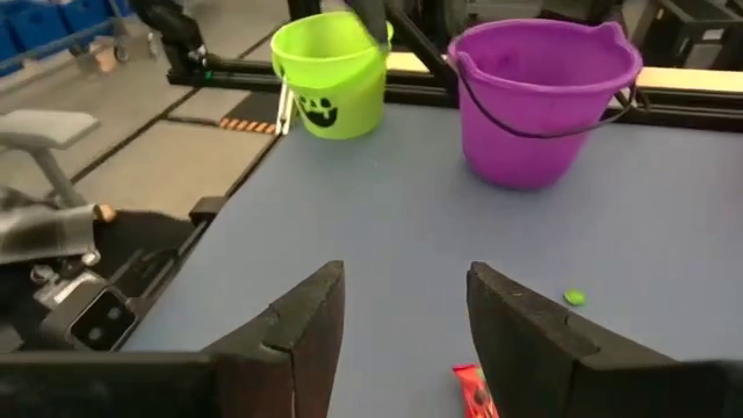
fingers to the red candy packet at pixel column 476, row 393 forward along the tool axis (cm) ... 8
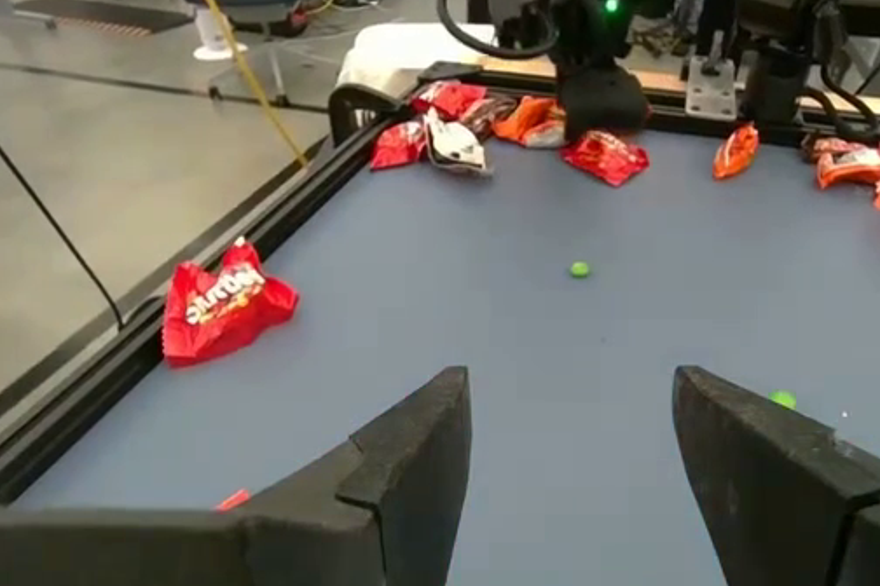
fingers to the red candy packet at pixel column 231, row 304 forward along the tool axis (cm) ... 21
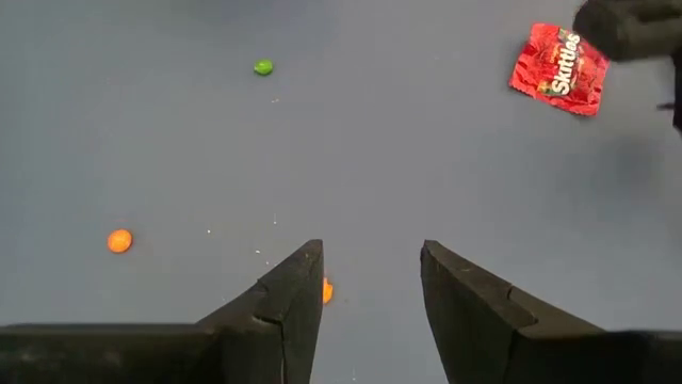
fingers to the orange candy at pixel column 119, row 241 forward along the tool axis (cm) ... 10
